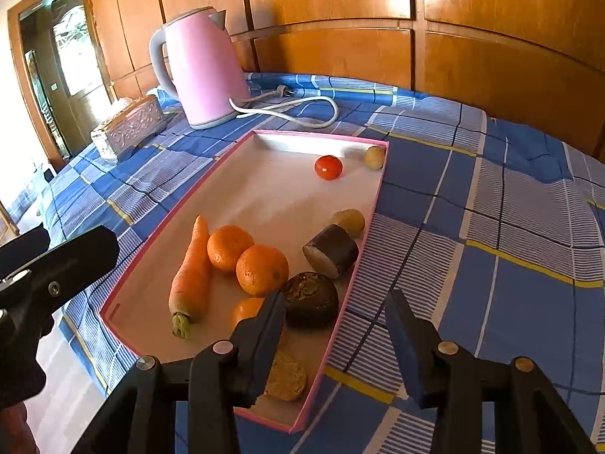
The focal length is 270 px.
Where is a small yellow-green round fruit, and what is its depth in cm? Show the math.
Location: (349, 219)
Endpoints: (338, 211), (363, 229)
Size in pixels = sqrt((363 - 338)**2 + (229 - 211)**2) = 31 px
Real size ~ 2.6 cm
Distance = focal length * real size / size in pixels = 270 * 2.6 / 31 = 22.6 cm
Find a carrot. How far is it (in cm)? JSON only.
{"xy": [187, 292], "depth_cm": 17.2}
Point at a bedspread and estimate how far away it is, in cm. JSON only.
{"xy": [510, 239], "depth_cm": 22.7}
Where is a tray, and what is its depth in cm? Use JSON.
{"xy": [263, 187], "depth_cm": 29.9}
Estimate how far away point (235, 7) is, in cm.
46.1
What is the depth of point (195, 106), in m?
0.438
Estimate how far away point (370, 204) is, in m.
0.265
